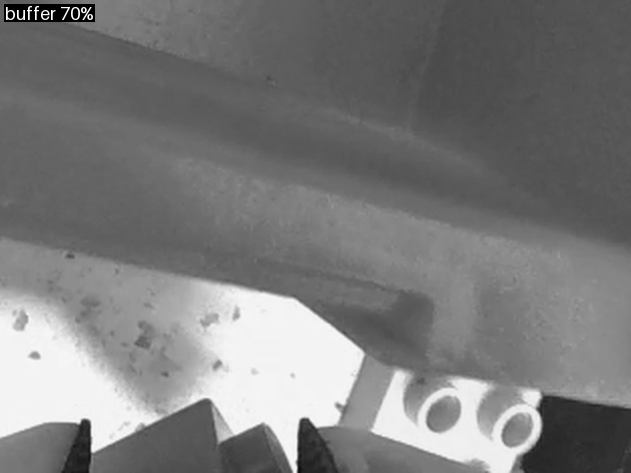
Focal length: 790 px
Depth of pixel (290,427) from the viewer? 140 mm.
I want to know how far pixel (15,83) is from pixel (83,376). My estimate is 76 mm.
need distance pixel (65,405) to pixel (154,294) About 22 mm apart.
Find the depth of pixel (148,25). Around 109 mm.
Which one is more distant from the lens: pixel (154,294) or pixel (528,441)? It would be pixel (528,441).
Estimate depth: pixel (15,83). Maybe 54 mm.
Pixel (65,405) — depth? About 120 mm from the camera.
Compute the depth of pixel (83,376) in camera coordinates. Around 120 mm.
